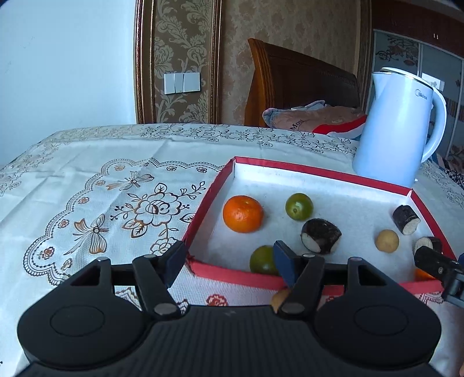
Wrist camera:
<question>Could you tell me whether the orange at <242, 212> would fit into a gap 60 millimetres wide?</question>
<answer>Yes.</answer>
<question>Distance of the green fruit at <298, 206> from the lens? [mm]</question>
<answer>~238 millimetres.</answer>
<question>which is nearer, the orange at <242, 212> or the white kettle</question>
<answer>The orange.</answer>
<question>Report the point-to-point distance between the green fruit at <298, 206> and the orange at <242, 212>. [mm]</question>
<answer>~69 millimetres.</answer>
